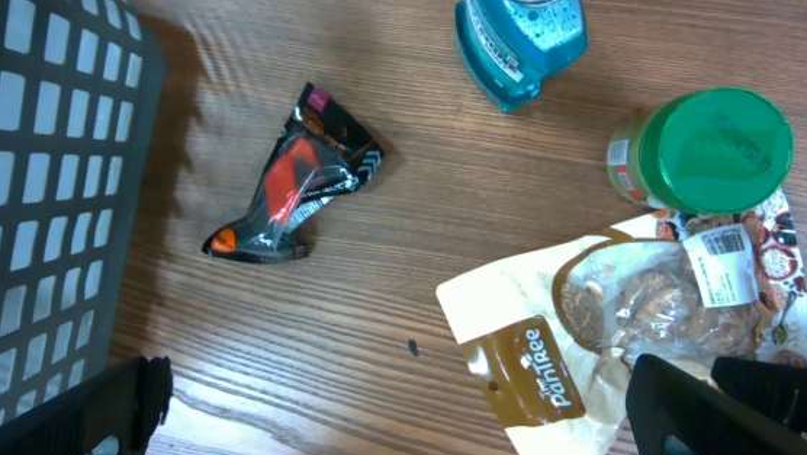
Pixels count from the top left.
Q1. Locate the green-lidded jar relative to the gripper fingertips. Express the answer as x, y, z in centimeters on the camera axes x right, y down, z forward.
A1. 15.9, -6.4, 14.4

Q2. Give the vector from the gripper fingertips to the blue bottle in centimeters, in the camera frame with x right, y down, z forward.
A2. 5.4, -11.3, 10.0

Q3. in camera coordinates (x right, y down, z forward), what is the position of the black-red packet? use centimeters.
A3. -4.6, -4.0, 32.7

